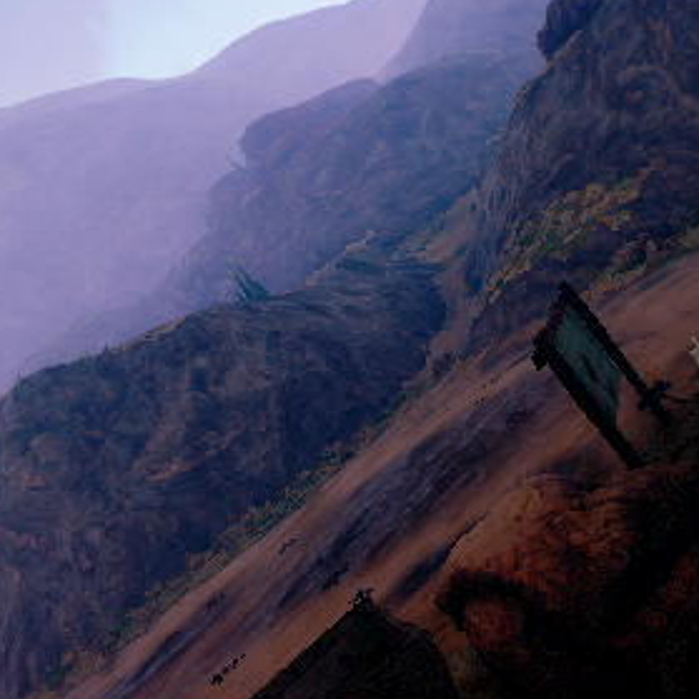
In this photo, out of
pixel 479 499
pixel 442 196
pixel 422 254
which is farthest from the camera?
pixel 442 196

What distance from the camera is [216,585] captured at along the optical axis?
982 inches

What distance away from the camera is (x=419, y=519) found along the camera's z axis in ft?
49.7

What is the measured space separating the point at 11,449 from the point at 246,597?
27357 millimetres

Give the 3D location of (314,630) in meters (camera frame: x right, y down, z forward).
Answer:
(-0.60, 4.70, 13.23)

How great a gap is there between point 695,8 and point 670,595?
2874 cm

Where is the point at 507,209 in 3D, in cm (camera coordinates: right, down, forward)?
(689, -610, 3541)

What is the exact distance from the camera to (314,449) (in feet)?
110

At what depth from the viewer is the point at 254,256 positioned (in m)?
71.6

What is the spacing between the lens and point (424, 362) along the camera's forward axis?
36517 millimetres

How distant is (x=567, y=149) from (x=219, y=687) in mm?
24890

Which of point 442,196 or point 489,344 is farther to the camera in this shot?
point 442,196

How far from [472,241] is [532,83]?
10.9 meters

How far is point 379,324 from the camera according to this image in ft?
131

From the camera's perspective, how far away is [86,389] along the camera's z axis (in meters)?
42.1

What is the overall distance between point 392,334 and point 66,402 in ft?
58.1

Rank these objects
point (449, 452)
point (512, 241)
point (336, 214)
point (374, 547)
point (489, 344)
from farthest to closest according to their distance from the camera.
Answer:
point (336, 214)
point (512, 241)
point (489, 344)
point (449, 452)
point (374, 547)

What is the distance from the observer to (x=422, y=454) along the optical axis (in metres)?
21.0

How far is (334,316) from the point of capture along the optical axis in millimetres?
41777

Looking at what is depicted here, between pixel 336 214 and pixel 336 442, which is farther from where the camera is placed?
pixel 336 214

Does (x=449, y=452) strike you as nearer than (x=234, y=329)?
Yes

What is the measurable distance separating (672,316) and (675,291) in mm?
2007

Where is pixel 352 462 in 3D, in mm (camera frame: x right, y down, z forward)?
(61, 4101, 28725)
